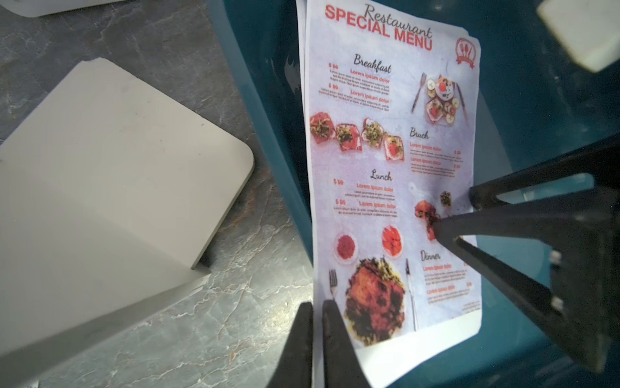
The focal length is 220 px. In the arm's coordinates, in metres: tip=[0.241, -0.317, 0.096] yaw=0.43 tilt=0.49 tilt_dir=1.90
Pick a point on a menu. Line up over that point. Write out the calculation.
Menu: pixel (390, 66)
Going straight down, the gripper lands at: (311, 300)
Error right in the picture ≈ 0.056 m
Error up in the picture ≈ 0.129 m
Picture right, in the arm's axes = (cos(yaw), sin(yaw)) = (cos(0.43), sin(0.43)) = (0.909, 0.417)
Picture up, in the arm's axes = (-sin(yaw), cos(yaw)) = (-0.417, 0.909)
Move = error right × picture right + error up × picture up = 0.056 × (0.909, 0.417) + 0.129 × (-0.417, 0.909) = (-0.003, 0.141) m
Target = tip + move = (0.241, -0.317) + (-0.003, 0.141) = (0.238, -0.176) m
Length of the move = √((-0.003)² + 0.141²) = 0.141 m
Lined up already (within 0.02 m)? 0.141 ≥ 0.02, so no
